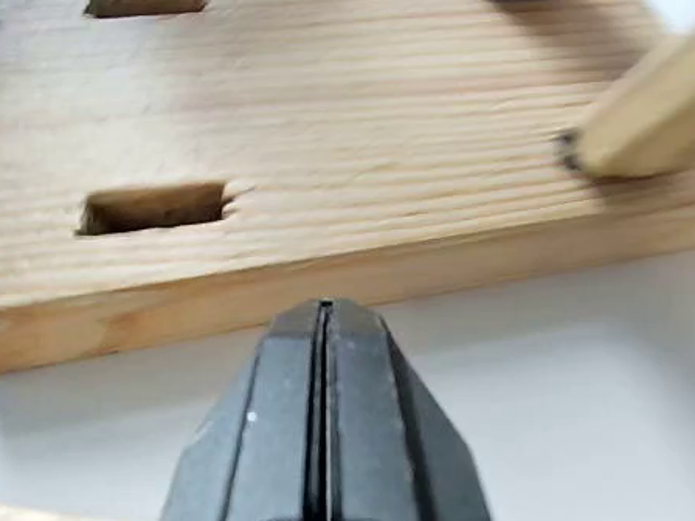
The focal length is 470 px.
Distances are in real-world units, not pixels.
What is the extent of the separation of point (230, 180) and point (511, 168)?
0.082 m

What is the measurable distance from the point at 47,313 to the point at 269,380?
0.073 m

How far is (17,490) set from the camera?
0.355 feet

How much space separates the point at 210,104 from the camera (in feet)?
0.473

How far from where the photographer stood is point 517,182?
0.139m

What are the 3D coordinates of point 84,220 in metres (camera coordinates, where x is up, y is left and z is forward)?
(0.010, 0.067, 0.120)

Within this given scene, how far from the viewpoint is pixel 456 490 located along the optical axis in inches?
2.20

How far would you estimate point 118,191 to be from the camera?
126 mm

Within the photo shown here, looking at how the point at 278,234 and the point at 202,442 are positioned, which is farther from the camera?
the point at 278,234

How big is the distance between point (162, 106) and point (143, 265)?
5.5cm

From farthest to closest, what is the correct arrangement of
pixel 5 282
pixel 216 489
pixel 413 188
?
1. pixel 413 188
2. pixel 5 282
3. pixel 216 489

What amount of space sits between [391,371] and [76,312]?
0.083 m

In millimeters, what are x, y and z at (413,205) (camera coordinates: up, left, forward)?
(15, -18, 130)

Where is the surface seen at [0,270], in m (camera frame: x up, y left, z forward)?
(-0.002, 0.081, 0.110)

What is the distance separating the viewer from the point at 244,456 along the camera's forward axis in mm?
57

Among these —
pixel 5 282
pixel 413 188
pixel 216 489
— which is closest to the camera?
pixel 216 489

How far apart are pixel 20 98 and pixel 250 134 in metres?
0.068

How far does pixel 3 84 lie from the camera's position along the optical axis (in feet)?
0.463

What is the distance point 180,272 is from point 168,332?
2.2cm

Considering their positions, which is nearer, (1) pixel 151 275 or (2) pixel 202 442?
(2) pixel 202 442

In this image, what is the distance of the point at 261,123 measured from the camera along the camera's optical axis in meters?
0.142

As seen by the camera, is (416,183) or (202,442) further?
(416,183)

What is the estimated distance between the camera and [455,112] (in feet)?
0.500
